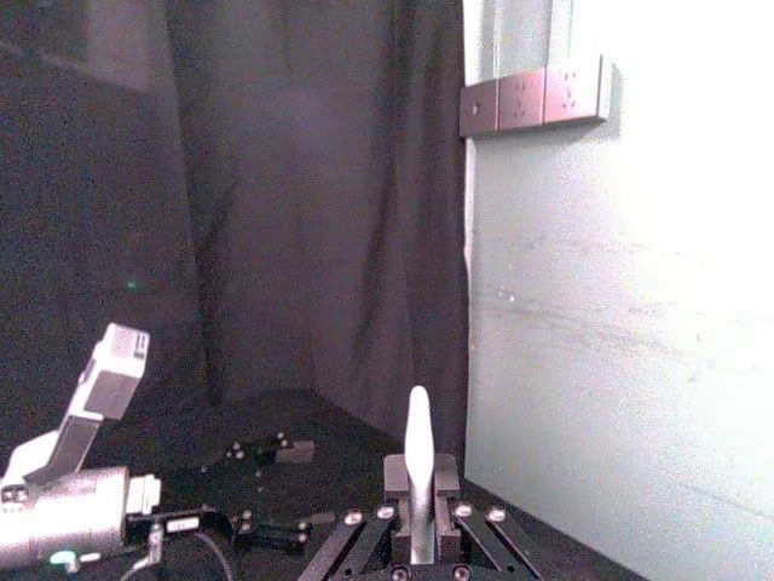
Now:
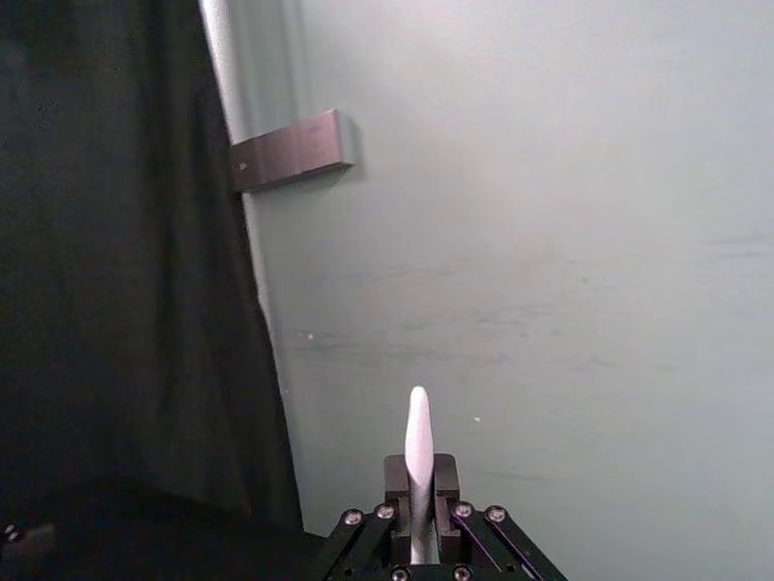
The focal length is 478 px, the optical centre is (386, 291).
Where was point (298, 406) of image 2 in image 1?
[482, 363]
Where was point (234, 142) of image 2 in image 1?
[469, 82]
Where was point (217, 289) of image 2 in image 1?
[426, 234]
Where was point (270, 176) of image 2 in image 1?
[505, 123]
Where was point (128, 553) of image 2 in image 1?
[338, 469]
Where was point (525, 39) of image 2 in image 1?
out of view
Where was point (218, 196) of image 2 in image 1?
[443, 139]
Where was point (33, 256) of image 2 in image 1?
[278, 179]
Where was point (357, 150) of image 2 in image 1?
[614, 105]
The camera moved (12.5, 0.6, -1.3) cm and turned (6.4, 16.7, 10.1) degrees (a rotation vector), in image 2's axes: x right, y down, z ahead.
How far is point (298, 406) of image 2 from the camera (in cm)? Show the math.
In image 1: (482, 363)
Lens distortion: small
With the camera's turn undone = (482, 363) rotated by (-6.4, -16.7, -10.1) degrees = (358, 411)
Disparity in x = 358 − 298 = 60 px
Pixels from centre = 358 − 386 = -28 px
Depth = (focal length × move right − pixels from centre × move ahead) ÷ disparity = (478 × 12.5 − (-28) × (-1.3)) ÷ 60 = (5975 − 36.4) ÷ 60 = 5938.6 ÷ 60 = 99.0 cm
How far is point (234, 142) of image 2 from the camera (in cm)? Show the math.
In image 1: (469, 82)
Lens distortion: small
With the camera's turn undone = (469, 82) rotated by (-6.4, -16.7, -10.1) degrees = (297, 144)
Disparity in x = 297 − 234 = 63 px
Pixels from centre = 297 − 386 = -89 px
Depth = (focal length × move right − pixels from centre × move ahead) ÷ disparity = (478 × 12.5 − (-89) × (-1.3)) ÷ 63 = (5975 − 115.7) ÷ 63 = 5859.3 ÷ 63 = 93.0 cm
